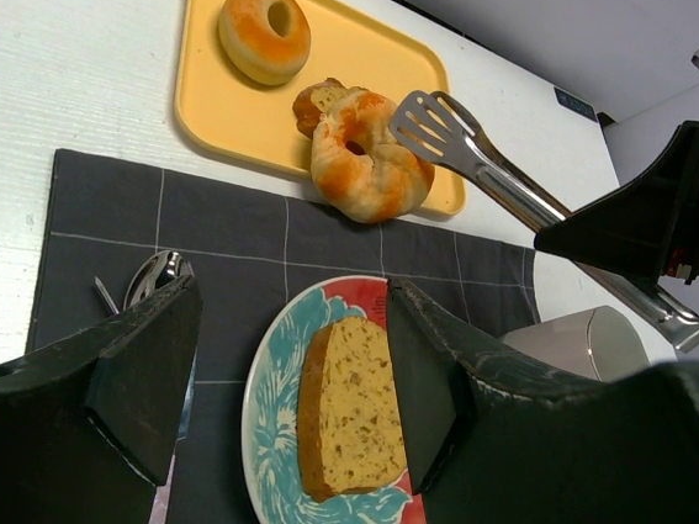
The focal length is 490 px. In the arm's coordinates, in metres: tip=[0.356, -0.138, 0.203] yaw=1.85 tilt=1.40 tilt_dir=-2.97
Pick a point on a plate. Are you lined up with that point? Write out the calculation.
Plate: pixel (270, 459)
Spot straight below the gripper: (135, 380)
Gap right in the picture ≈ 0.084 m
Gap up in the picture ≈ -0.041 m
Picture right, in the arm's axes = (cos(yaw), sin(yaw)) = (cos(1.85), sin(1.85)) = (-0.276, 0.961)
Picture up, in the arm's axes = (-sin(yaw), cos(yaw)) = (-0.961, -0.276)
Move = gap right × picture right + gap up × picture up = 0.084 × (-0.276, 0.961) + (-0.041) × (-0.961, -0.276) = (0.016, 0.092) m
Target = tip + move = (0.356, -0.138) + (0.016, 0.092) = (0.372, -0.046) m
Length of the move = √(0.016² + 0.092²) = 0.093 m
Lined up (within 0.02 m)? 0.093 ≥ 0.02, so no
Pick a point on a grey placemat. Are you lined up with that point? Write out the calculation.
Grey placemat: pixel (257, 247)
Spot straight below the gripper: (135, 380)
Gap right in the picture ≈ 0.070 m
Gap up in the picture ≈ 0.104 m
Picture right, in the arm's axes = (cos(yaw), sin(yaw)) = (cos(1.85), sin(1.85)) = (-0.276, 0.961)
Picture up, in the arm's axes = (-sin(yaw), cos(yaw)) = (-0.961, -0.276)
Move = gap right × picture right + gap up × picture up = 0.070 × (-0.276, 0.961) + 0.104 × (-0.961, -0.276) = (-0.119, 0.039) m
Target = tip + move = (0.356, -0.138) + (-0.119, 0.039) = (0.237, -0.099) m
Length of the move = √((-0.119)² + 0.039²) = 0.125 m
Lined up (within 0.02 m)? 0.125 ≥ 0.02, so no
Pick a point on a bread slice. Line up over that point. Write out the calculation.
Bread slice: pixel (349, 437)
Spot straight below the gripper: (135, 380)
Gap right in the picture ≈ 0.132 m
Gap up in the picture ≈ -0.027 m
Picture right, in the arm's axes = (cos(yaw), sin(yaw)) = (cos(1.85), sin(1.85)) = (-0.276, 0.961)
Picture up, in the arm's axes = (-sin(yaw), cos(yaw)) = (-0.961, -0.276)
Move = gap right × picture right + gap up × picture up = 0.132 × (-0.276, 0.961) + (-0.027) × (-0.961, -0.276) = (-0.010, 0.134) m
Target = tip + move = (0.356, -0.138) + (-0.010, 0.134) = (0.346, -0.004) m
Length of the move = √((-0.010)² + 0.134²) = 0.134 m
Lined up already (within 0.02 m)? 0.134 ≥ 0.02, so no
